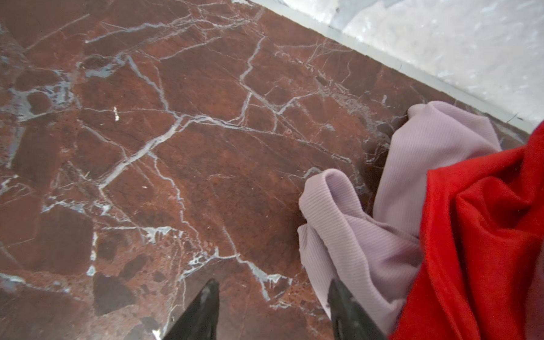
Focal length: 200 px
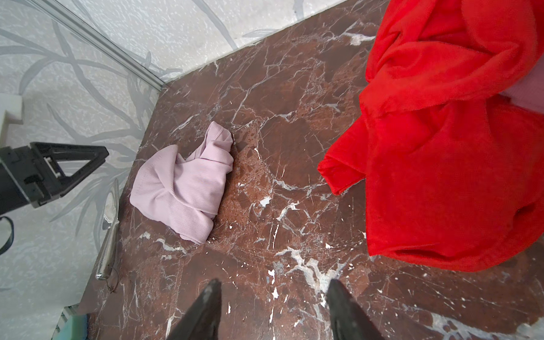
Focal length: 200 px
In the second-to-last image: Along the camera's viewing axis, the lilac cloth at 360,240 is 0.139 metres out.
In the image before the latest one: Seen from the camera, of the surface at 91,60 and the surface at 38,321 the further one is the surface at 91,60.
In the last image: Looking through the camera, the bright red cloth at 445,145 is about 0.169 metres away.
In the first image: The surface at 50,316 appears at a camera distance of 0.135 metres.
